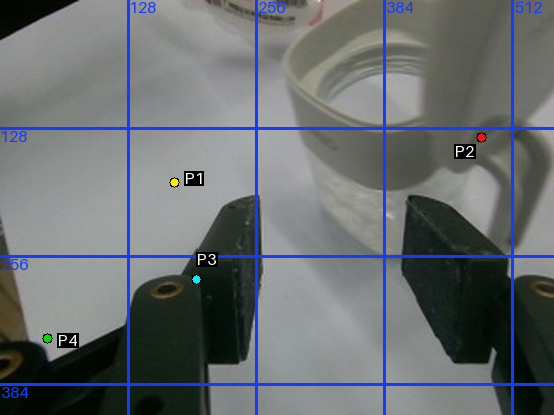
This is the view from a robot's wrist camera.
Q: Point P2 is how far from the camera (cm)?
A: 10.4
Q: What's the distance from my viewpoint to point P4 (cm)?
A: 23.7
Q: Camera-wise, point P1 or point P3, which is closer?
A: point P3
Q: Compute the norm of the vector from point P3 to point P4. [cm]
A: 21.3
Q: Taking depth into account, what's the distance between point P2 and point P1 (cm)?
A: 22.1
